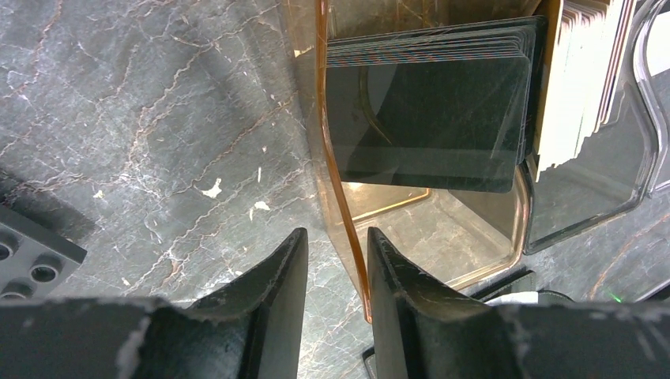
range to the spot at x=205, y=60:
5 inches
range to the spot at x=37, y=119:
5 inches
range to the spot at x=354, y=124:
6 inches
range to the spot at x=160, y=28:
5 inches
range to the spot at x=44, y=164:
5 inches
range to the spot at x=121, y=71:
5 inches
